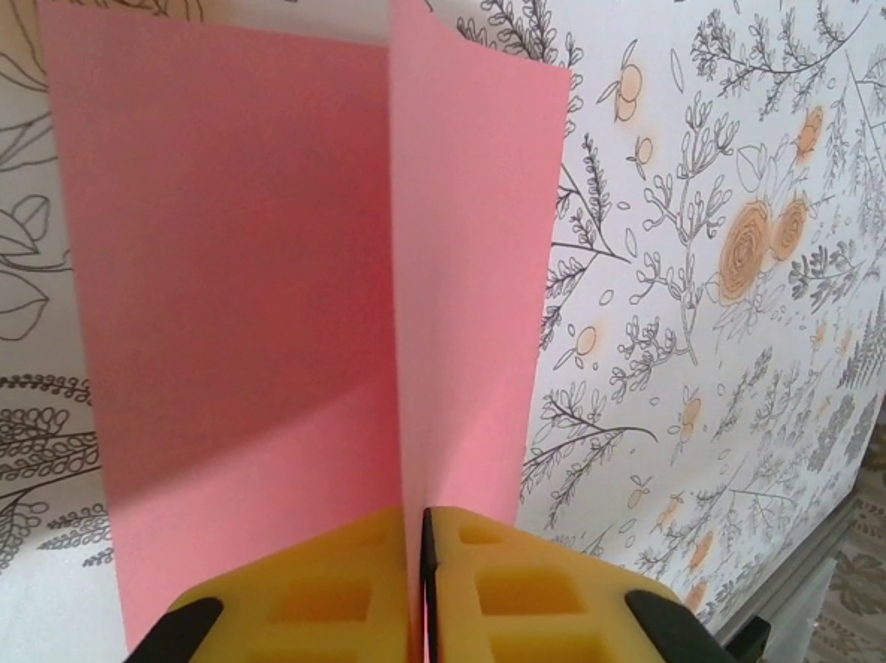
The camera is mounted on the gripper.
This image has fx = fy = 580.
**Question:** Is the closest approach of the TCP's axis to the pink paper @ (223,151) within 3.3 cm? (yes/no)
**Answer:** no

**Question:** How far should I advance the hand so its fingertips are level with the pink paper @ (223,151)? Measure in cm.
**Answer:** 2.2 cm

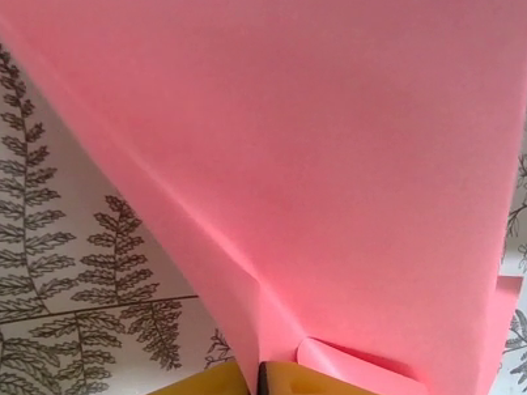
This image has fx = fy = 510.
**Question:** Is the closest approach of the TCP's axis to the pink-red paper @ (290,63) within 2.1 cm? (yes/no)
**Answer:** no

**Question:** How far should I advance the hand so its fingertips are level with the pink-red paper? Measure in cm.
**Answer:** 4.0 cm

